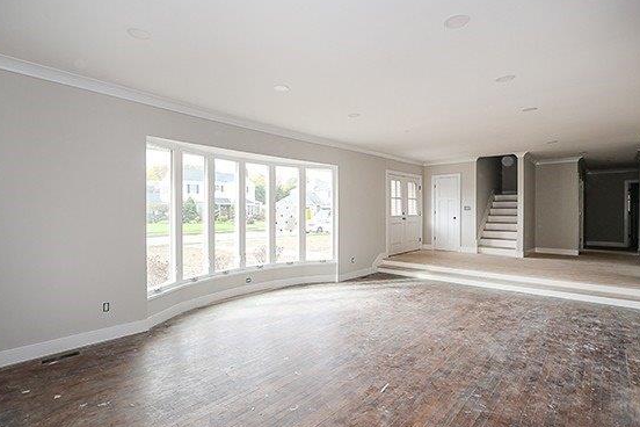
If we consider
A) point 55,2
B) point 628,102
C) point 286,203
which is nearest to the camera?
point 55,2

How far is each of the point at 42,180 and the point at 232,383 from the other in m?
2.63

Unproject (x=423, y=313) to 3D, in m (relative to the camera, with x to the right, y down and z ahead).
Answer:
(1.40, 1.35, 4.60)

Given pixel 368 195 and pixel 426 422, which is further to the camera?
pixel 368 195

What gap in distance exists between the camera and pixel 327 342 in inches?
142

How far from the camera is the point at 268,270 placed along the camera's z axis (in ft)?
19.5

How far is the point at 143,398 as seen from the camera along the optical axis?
99.7 inches

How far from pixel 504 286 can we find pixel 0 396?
6.59 meters

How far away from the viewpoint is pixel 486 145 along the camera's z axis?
23.1ft

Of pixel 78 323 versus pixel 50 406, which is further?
pixel 78 323

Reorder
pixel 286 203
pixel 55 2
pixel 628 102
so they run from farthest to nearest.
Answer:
pixel 286 203 → pixel 628 102 → pixel 55 2

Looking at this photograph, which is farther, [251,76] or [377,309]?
[377,309]

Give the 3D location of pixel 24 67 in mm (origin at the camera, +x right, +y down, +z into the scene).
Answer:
(-2694, -1327, 3088)

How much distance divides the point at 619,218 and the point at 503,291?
8295 mm

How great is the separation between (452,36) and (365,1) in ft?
2.73

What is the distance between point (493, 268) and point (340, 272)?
298cm

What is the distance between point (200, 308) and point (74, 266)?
5.88 feet

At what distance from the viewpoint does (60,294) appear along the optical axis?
131 inches

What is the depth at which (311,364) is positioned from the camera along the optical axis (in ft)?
10.2

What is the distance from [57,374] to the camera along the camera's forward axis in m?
2.90

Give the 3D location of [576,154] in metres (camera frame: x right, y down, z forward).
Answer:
(6.13, -1.40, 8.25)

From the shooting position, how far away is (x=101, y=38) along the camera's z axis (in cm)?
263

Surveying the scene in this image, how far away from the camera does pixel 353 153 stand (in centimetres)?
695
